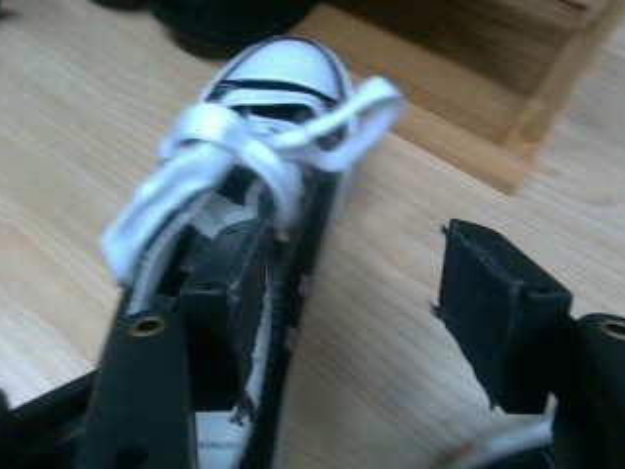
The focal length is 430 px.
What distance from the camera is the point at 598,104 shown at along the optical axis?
0.286 meters

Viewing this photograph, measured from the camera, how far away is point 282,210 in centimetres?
14.2

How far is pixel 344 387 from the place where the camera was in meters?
0.182

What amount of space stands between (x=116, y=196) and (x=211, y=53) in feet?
0.414

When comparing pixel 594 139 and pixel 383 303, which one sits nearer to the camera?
pixel 383 303

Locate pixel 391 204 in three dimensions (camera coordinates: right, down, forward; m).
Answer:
(0.043, -0.017, 0.233)

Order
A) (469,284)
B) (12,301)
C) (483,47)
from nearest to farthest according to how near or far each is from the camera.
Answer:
(469,284), (12,301), (483,47)

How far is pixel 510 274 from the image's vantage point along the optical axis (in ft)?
0.245

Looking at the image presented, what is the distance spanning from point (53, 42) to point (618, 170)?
37.4 centimetres

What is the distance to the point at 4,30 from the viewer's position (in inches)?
11.37

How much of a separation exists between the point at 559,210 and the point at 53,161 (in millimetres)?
285

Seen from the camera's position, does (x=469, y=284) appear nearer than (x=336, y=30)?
Yes

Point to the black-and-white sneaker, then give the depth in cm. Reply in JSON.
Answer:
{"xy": [276, 147], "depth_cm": 14.5}

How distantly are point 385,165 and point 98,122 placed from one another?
6.77 inches

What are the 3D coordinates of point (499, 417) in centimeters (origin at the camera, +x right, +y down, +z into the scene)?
(7.9, 7.8, 17.9)

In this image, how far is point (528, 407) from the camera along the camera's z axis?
76 millimetres

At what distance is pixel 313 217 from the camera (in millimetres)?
171

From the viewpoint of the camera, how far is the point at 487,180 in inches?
9.57
